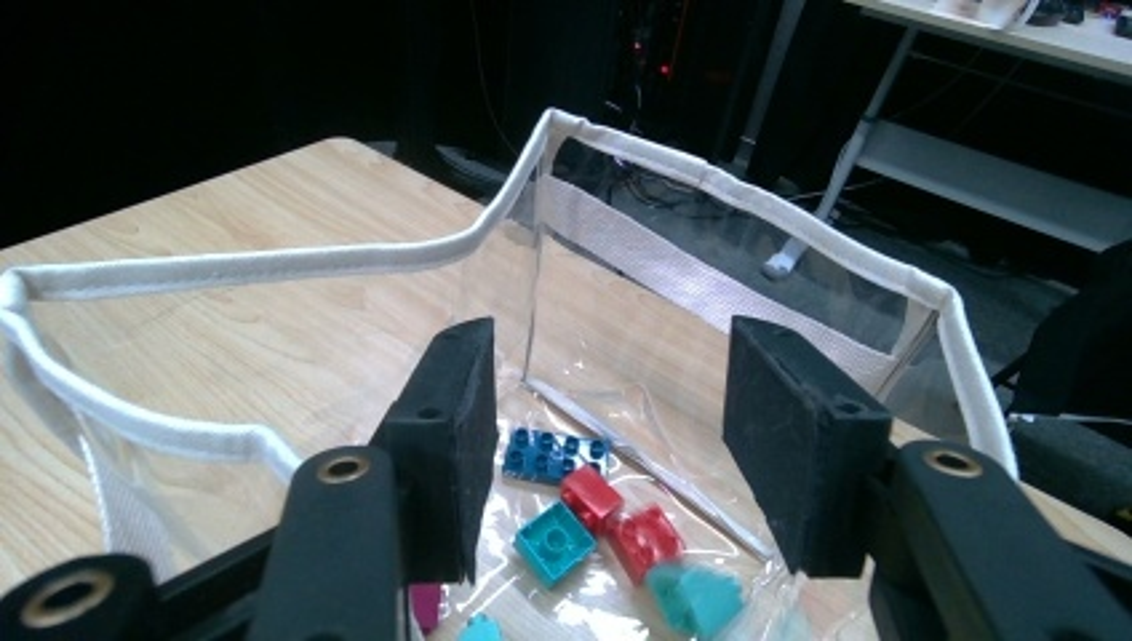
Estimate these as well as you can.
- the teal plastic building block seen at <556, 543> measured width: 3.4 centimeters
- viewer distance to the teal plastic building block seen at <556, 543>: 31.5 centimeters
